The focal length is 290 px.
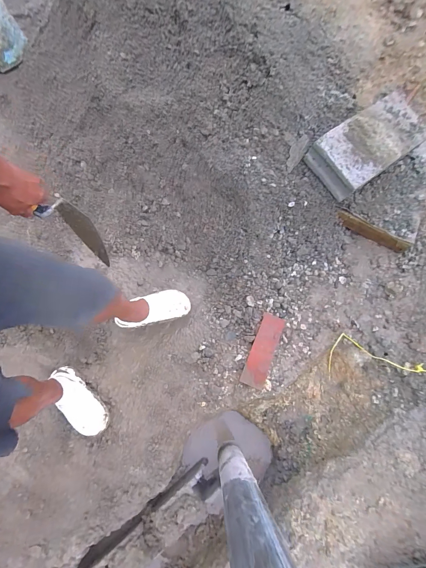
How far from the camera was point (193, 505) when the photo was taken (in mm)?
932

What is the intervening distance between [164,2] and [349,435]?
176.5cm

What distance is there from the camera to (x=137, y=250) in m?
1.17

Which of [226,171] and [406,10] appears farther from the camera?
[406,10]

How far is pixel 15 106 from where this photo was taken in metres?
1.41

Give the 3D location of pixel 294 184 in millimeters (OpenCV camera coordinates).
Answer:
(290, -353, 1025)

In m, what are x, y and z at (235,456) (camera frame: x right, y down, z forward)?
(0.069, 0.533, 0.894)

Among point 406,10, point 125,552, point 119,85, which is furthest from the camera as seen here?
point 406,10

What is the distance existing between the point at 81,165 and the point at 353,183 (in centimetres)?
104.5

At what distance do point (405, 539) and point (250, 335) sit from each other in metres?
0.72

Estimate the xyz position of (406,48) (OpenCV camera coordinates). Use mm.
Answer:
(954, -1163, 1432)

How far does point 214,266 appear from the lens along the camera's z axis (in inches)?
43.12

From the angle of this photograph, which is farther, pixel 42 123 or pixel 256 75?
pixel 42 123

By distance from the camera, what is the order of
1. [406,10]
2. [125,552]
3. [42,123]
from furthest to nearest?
[406,10] → [42,123] → [125,552]

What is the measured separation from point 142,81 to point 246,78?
47.2 centimetres

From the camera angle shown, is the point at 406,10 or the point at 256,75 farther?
the point at 406,10

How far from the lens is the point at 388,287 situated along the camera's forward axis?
1082mm

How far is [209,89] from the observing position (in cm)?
103.3

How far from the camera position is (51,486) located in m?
0.95

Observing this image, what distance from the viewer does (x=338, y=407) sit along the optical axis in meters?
1.05

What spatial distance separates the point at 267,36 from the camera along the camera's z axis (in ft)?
3.40

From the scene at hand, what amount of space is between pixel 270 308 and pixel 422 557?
81.6 cm

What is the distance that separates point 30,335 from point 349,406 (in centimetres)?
120.8
